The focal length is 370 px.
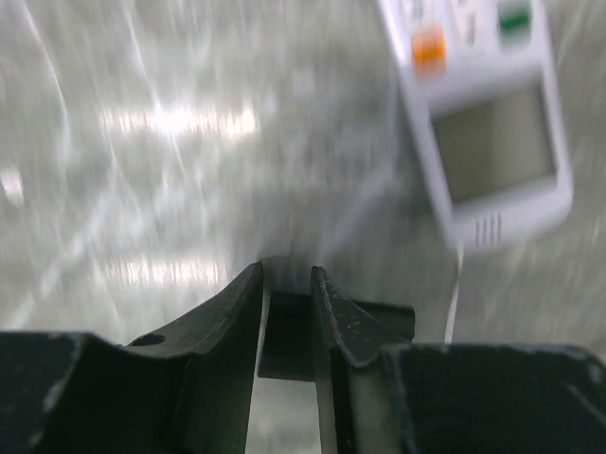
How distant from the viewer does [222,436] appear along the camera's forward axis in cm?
8.0

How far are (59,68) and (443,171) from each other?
0.456 ft

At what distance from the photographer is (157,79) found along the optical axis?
0.132 m

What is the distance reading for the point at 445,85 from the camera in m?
0.115

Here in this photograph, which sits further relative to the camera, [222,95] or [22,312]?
[22,312]

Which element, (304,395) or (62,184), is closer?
(62,184)

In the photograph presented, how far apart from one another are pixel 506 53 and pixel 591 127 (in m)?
0.057

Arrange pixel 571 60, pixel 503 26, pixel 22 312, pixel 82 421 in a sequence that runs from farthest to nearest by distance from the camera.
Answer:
pixel 22 312
pixel 571 60
pixel 503 26
pixel 82 421

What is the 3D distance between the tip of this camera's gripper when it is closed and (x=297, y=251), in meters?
0.010

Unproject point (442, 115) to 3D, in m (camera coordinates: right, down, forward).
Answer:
(0.045, -0.036, 0.118)

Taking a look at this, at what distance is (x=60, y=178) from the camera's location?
0.140 m

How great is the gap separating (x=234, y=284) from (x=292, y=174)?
4.8 centimetres

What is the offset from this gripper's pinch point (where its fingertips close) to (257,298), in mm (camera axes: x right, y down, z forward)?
(-10, 7, -16)

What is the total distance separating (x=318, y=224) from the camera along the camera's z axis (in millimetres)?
147

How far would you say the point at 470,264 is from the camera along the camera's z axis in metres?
0.152

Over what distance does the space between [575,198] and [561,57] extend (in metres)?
0.054

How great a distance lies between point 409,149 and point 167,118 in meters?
0.091

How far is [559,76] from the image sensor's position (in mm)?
134

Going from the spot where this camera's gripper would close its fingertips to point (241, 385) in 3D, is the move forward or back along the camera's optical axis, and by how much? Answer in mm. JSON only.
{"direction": "back", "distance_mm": 45}

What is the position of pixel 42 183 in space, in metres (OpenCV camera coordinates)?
(-0.100, -0.018, 0.141)

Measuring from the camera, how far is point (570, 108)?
13.7 cm

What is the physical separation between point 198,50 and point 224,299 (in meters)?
0.088

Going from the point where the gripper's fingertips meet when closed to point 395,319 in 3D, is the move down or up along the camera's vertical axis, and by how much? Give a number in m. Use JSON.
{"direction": "down", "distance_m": 0.019}

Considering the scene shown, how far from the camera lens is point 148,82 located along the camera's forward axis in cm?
13.2

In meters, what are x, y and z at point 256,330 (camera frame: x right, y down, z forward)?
(-0.016, 0.036, 0.131)

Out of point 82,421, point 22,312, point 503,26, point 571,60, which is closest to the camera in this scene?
point 82,421

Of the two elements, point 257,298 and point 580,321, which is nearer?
point 257,298
